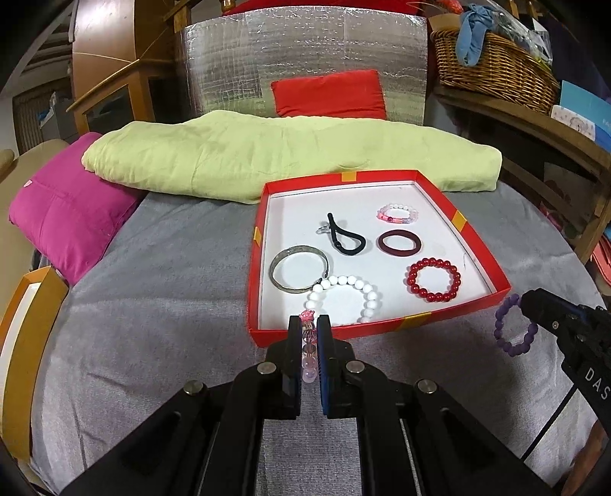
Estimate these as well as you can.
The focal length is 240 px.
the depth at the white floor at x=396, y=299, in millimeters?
The depth is 213 millimeters.
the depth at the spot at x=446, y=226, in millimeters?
The depth is 285 millimeters.
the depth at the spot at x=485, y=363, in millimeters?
The depth is 151 millimeters.
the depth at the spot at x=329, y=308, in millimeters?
The depth is 213 millimeters.
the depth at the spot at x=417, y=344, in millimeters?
The depth is 180 millimeters.
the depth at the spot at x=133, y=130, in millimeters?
The depth is 327 millimeters.
